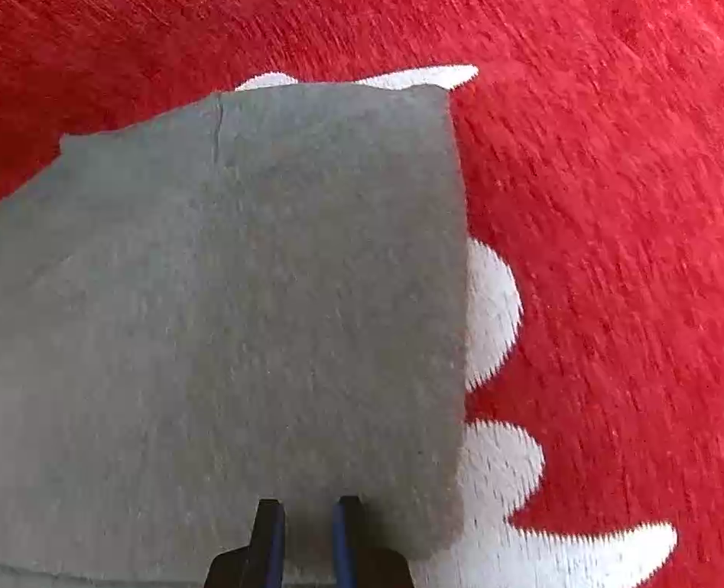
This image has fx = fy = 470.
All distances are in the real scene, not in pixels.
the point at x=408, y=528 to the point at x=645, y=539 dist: 72 mm.
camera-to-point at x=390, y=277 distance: 142 mm.
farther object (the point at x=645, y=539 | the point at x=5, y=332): The point at x=5, y=332.
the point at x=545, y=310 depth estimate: 135 mm.
